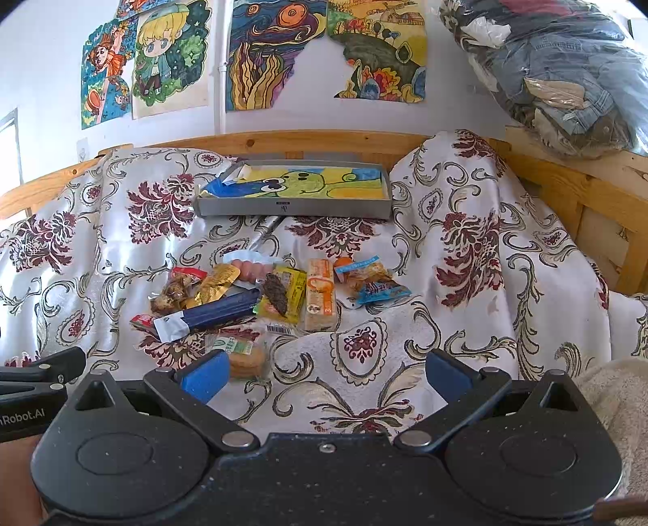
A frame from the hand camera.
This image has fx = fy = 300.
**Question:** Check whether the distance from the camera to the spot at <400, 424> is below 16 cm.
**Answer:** No

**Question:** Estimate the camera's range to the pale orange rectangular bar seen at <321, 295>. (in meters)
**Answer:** Looks like 0.356 m.

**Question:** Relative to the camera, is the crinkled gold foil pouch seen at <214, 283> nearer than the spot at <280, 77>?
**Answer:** Yes

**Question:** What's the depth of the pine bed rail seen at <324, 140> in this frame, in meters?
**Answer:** I'd estimate 0.682 m.

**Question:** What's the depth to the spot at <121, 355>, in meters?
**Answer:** About 0.278 m from the camera.

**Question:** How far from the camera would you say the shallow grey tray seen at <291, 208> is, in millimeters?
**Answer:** 506 mm from the camera.

